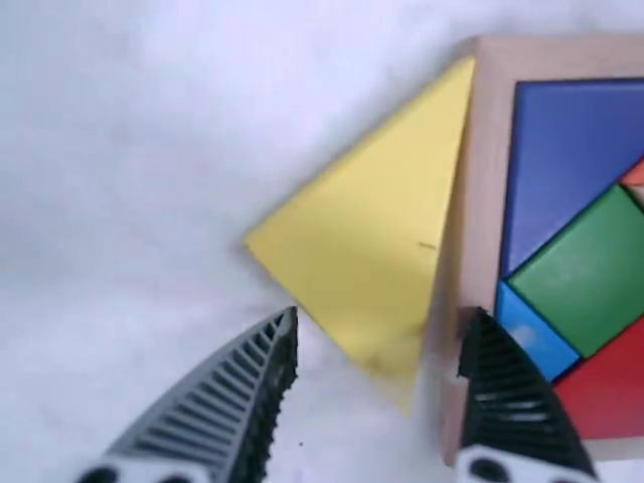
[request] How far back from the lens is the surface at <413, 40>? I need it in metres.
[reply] 0.108 m.
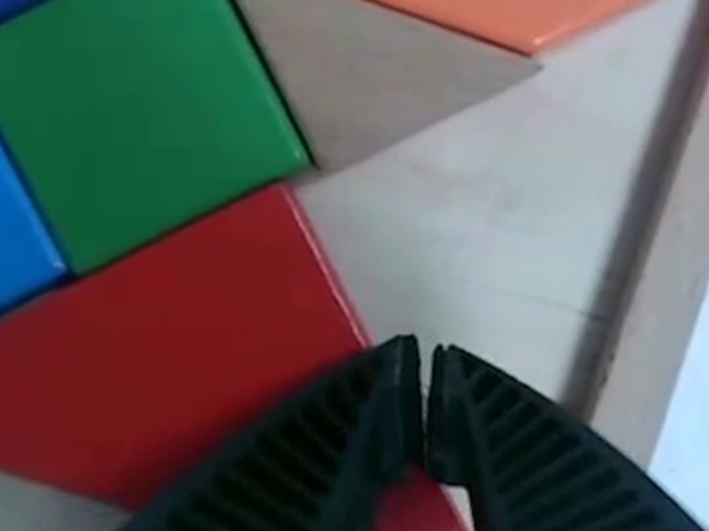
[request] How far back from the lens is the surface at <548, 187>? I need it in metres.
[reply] 0.142 m.
